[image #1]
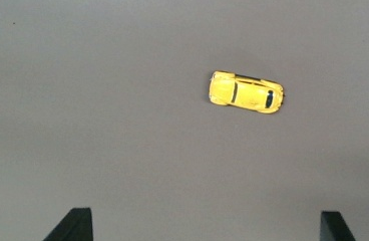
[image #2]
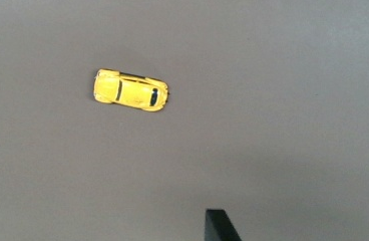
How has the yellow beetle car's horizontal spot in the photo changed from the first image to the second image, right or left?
Left.

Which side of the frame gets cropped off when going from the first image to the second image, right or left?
Left.

